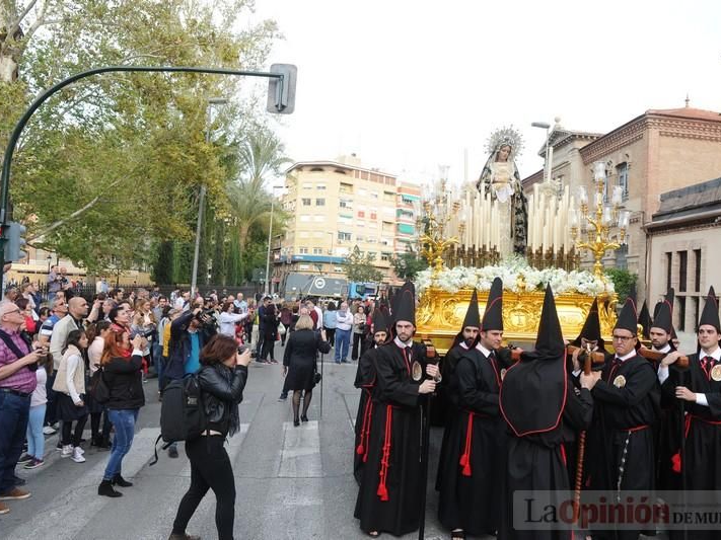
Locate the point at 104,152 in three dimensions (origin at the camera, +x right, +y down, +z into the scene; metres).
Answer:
(-7.75, -3.57, 18.91)

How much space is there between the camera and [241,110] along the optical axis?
30.5m

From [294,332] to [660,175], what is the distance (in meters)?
25.2

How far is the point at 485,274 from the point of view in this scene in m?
8.33

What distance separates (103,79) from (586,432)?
54.2ft

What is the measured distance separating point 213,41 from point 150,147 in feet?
12.9

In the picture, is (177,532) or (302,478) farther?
(302,478)

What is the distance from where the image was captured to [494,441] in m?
5.75

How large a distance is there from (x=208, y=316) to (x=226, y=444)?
2659mm

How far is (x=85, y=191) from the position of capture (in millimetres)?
19538

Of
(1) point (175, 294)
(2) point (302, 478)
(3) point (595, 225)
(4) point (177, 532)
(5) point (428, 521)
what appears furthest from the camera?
(1) point (175, 294)

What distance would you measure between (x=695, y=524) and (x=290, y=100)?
9.14 meters

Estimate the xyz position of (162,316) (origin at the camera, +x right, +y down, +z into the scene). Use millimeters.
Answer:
(-4115, 971, 12980)

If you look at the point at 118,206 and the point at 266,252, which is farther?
the point at 266,252

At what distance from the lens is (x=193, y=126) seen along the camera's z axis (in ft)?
65.9

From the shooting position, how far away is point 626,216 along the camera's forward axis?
902 cm

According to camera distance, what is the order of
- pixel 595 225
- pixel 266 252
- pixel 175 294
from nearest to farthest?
pixel 595 225
pixel 175 294
pixel 266 252

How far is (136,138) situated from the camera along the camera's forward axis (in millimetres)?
19209

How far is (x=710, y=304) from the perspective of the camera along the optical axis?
20.3 feet

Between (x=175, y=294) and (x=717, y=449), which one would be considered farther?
(x=175, y=294)

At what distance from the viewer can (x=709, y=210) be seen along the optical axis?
24.9 m

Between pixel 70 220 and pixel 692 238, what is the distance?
78.3 ft

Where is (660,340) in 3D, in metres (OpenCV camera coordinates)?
(3.08, 0.73, 6.40)
